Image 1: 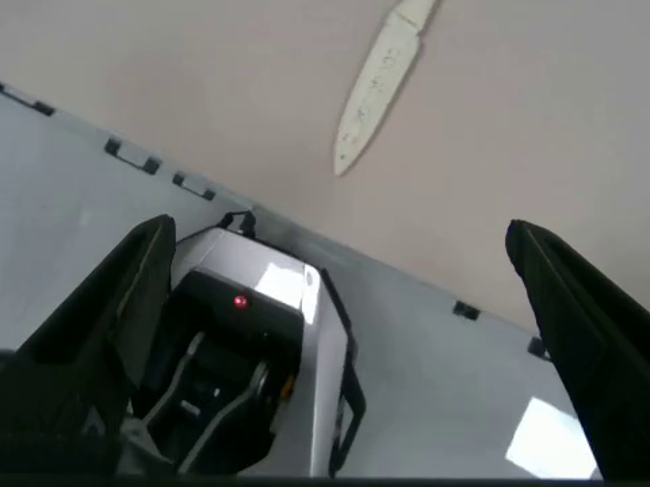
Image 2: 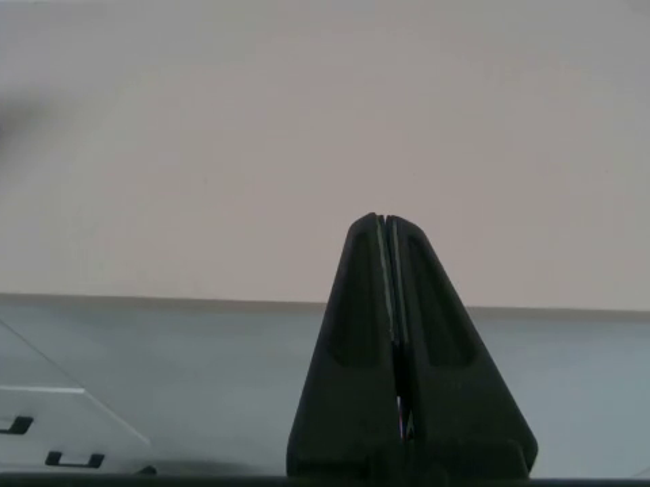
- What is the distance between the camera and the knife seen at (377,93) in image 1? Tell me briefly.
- Maybe 27.1 cm.
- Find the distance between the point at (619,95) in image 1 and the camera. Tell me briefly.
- Maybe 25.4 cm.
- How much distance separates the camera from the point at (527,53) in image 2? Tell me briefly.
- I'd estimate 49.1 cm.
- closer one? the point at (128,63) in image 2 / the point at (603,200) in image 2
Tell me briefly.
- The point at (603,200) in image 2 is closest.
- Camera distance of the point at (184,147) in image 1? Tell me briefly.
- It's about 30.8 cm away.
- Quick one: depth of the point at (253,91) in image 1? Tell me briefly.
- It's about 28.6 cm away.
